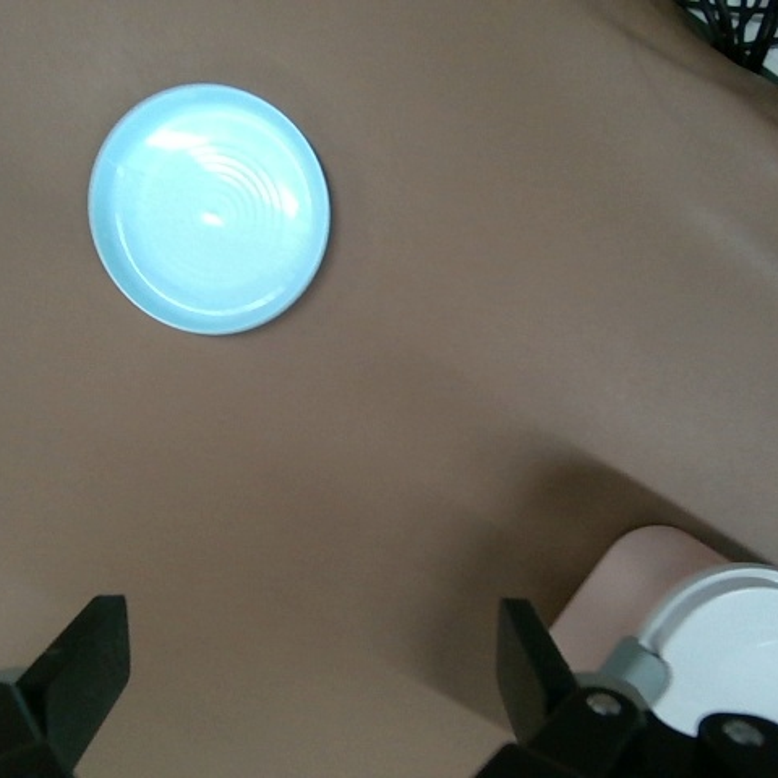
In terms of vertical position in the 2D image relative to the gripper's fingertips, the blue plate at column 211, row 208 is further up.
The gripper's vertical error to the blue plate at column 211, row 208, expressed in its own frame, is 180mm up.
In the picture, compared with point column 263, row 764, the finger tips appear higher.
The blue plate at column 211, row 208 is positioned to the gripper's left.
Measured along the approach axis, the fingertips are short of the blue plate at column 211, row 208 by 346mm.
